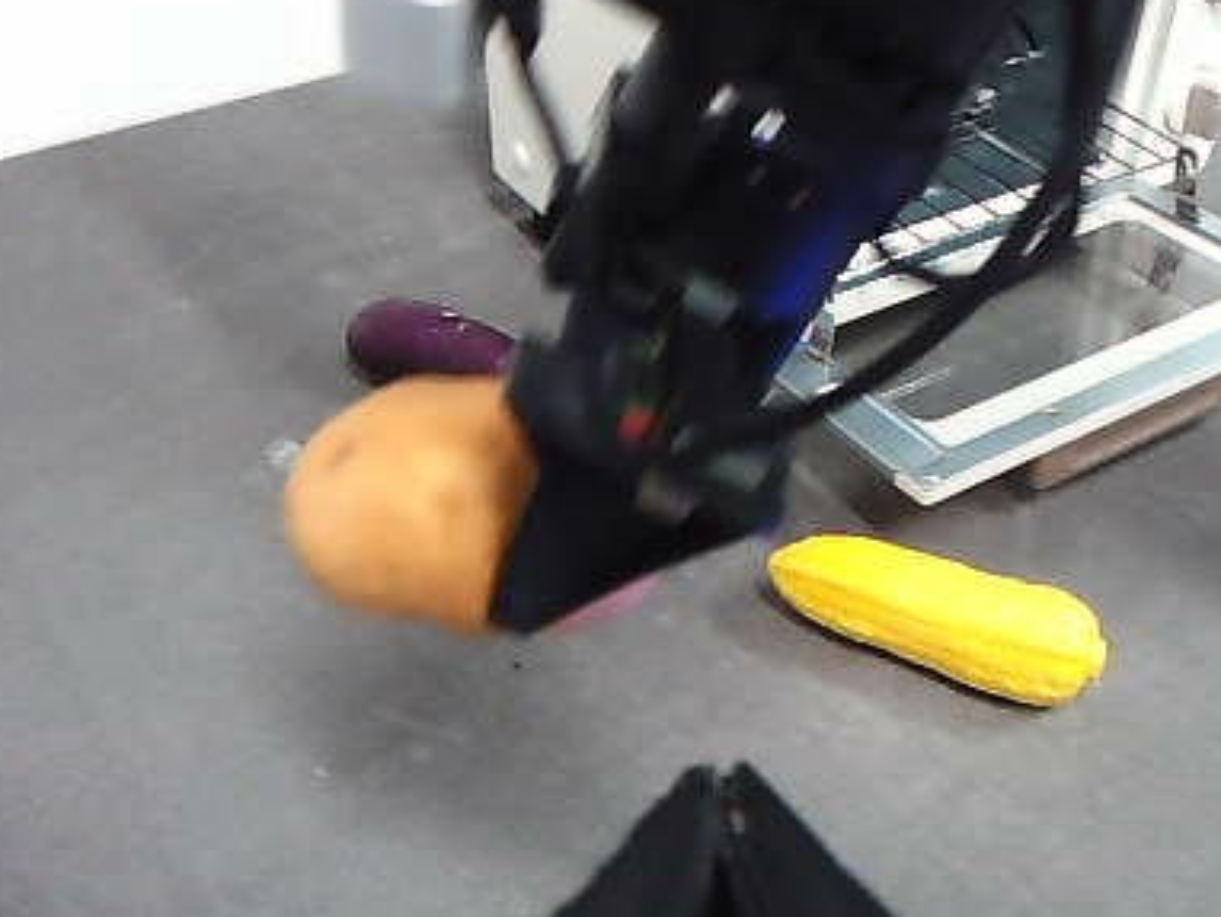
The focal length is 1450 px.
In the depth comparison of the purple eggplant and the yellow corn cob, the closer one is the yellow corn cob.
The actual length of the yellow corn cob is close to 13 centimetres.
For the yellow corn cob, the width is 4 centimetres.
